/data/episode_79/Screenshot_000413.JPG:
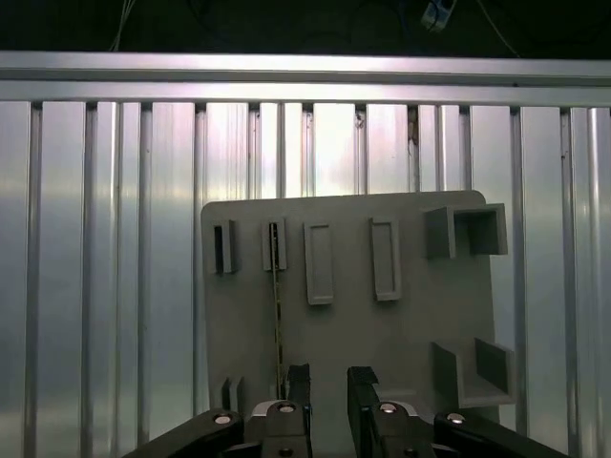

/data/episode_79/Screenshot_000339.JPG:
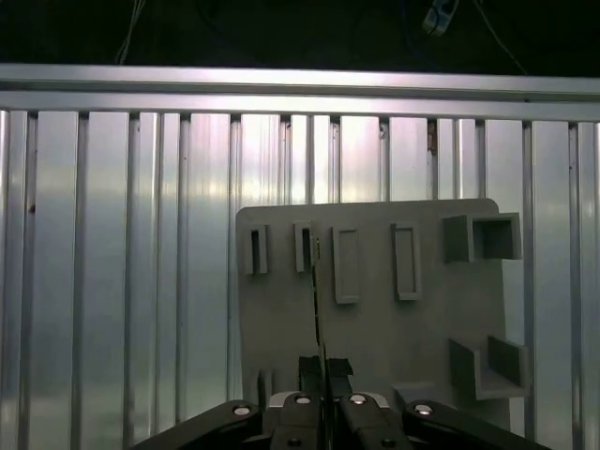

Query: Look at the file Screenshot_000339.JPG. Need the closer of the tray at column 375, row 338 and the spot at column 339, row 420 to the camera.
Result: spot at column 339, row 420
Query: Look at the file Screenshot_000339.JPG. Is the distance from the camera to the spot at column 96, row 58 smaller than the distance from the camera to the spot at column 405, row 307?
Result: nope
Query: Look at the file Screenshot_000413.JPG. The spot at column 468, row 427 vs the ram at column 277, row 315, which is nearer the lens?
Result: spot at column 468, row 427
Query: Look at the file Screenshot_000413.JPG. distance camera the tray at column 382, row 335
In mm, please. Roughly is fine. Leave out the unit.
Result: 268
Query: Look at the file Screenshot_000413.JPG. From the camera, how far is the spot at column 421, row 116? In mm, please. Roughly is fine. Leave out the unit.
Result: 284
